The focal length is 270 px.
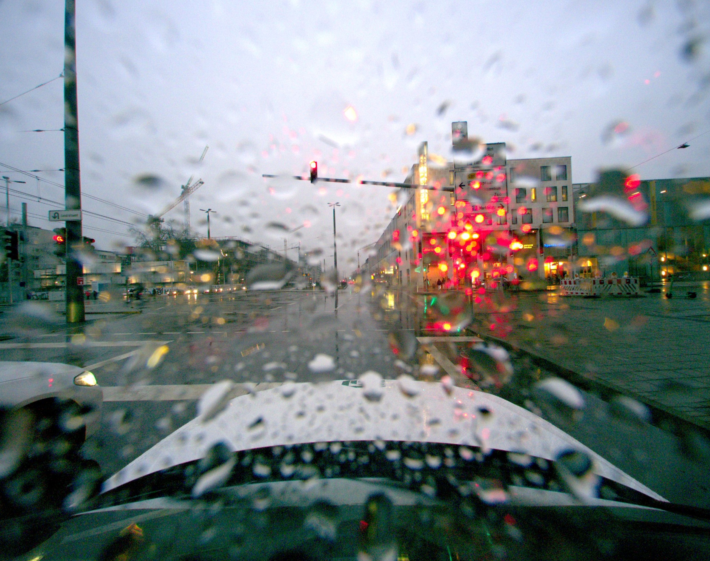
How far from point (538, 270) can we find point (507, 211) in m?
45.6

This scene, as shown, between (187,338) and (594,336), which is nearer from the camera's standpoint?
(594,336)

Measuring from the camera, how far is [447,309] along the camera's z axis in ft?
42.1

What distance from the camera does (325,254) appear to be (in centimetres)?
3964

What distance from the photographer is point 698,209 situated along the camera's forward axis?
1844 inches

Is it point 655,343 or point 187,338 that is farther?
point 187,338

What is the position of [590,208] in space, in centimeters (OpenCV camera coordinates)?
(4116, -1232, 4731)

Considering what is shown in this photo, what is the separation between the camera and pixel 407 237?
2014 inches

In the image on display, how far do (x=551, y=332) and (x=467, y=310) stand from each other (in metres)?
4.03

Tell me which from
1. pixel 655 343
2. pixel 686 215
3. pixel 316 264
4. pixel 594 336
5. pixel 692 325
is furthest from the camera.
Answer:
pixel 686 215

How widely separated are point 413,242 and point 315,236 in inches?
730

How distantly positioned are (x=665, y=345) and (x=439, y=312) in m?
7.13

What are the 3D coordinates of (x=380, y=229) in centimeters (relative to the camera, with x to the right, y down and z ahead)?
(430, -1026, 5608)

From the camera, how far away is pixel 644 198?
47090 millimetres

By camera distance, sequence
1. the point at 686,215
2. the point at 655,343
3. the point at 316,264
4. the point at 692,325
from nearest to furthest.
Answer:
the point at 655,343, the point at 692,325, the point at 316,264, the point at 686,215

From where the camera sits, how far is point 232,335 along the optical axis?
7.41 metres

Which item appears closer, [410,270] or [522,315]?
[522,315]

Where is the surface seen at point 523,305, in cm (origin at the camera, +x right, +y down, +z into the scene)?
(790, 125, 1286)

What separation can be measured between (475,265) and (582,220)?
19250mm

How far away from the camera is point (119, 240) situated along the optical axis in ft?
35.9

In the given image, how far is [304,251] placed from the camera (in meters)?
39.2

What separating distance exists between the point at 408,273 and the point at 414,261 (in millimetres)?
8079

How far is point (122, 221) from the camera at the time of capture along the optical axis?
10909mm
